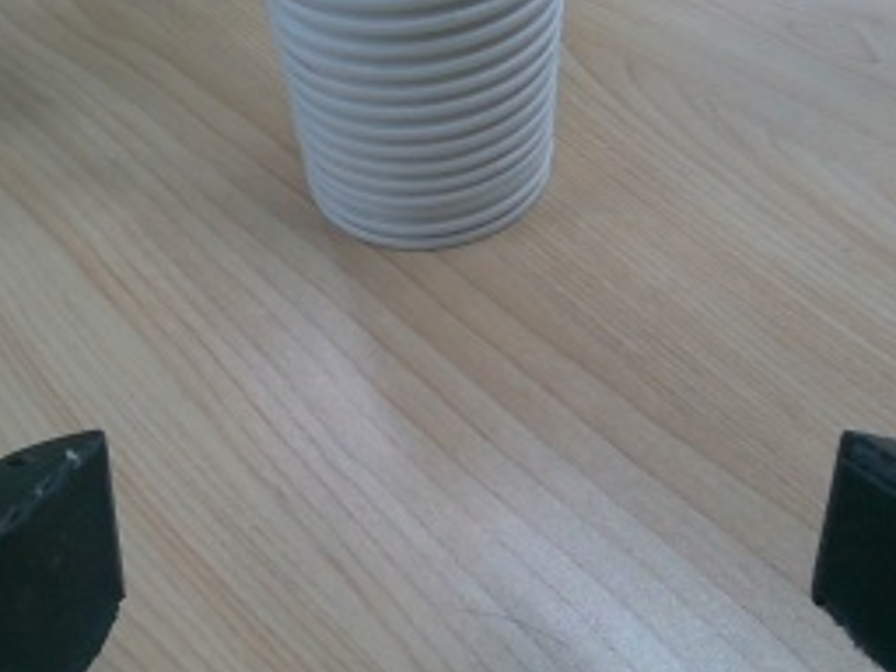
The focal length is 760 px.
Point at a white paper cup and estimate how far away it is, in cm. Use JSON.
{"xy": [421, 75], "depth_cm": 16.6}
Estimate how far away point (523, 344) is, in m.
0.191
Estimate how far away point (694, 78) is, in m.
0.240
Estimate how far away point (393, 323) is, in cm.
19.9
